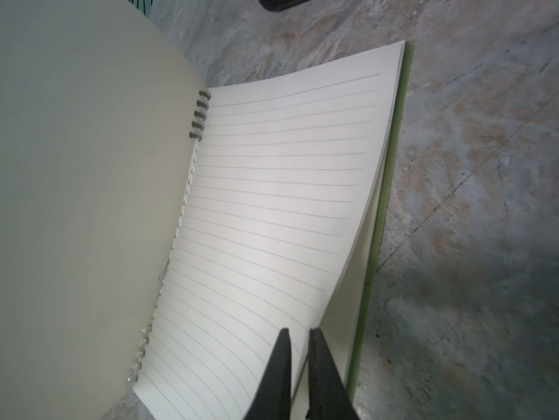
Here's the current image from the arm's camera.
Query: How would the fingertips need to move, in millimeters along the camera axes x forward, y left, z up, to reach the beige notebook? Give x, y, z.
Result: [54, 125, 81]
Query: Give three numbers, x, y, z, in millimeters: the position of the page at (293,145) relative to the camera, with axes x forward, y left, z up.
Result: [162, 1, 40]
